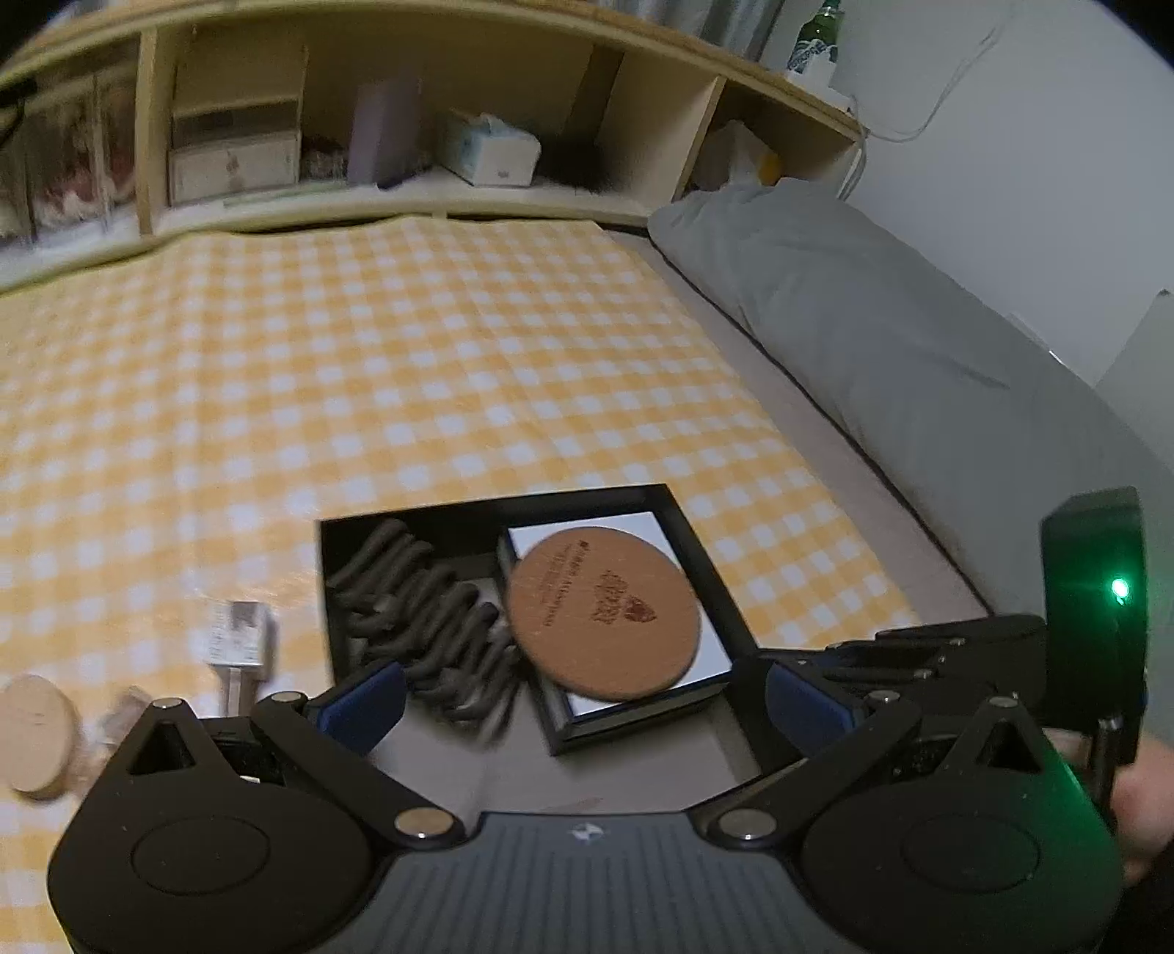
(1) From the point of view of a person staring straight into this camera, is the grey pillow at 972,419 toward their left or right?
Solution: left
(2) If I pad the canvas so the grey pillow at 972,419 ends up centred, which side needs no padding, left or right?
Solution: left
